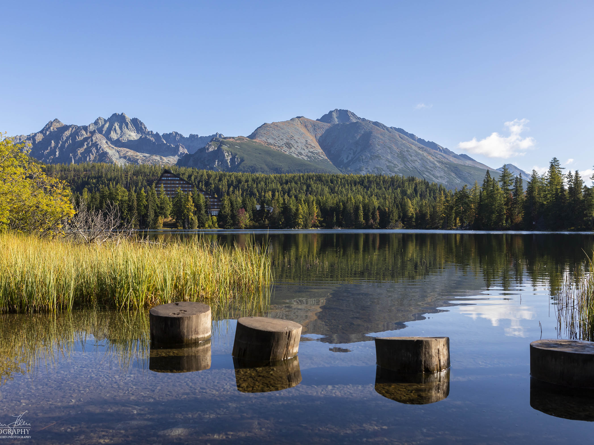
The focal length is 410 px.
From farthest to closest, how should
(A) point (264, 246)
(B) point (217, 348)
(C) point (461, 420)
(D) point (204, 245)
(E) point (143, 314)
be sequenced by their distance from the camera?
1. (A) point (264, 246)
2. (D) point (204, 245)
3. (E) point (143, 314)
4. (B) point (217, 348)
5. (C) point (461, 420)

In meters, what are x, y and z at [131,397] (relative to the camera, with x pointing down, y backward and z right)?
(2.40, -5.58, -2.25)

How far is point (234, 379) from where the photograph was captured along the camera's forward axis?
6371 mm

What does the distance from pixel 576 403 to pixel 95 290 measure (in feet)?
37.1

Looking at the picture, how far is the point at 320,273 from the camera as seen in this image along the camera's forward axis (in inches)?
878

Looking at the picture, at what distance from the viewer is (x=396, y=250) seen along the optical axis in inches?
1531

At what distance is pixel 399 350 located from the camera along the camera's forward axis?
6.57 m

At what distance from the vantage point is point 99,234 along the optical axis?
20.9 m

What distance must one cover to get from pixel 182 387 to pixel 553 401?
17.3ft

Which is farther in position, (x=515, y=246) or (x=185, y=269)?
(x=515, y=246)

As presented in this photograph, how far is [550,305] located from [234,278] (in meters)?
11.2

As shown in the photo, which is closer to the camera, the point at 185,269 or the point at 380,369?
the point at 380,369

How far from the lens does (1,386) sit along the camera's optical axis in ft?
19.3

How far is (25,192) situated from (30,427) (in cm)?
2237

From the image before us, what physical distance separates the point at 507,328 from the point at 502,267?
16.7 metres

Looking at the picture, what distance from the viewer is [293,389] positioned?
19.7 feet

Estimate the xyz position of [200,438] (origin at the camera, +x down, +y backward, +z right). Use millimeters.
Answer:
(2390, -4528, -1072)

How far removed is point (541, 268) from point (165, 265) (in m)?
22.1

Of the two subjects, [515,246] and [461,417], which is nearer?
[461,417]

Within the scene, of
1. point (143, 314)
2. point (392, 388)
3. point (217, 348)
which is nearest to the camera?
point (392, 388)

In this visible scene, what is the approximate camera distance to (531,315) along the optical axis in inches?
469

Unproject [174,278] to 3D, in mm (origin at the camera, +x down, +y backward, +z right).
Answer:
(1719, -12438, -3722)

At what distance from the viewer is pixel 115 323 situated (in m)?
9.85
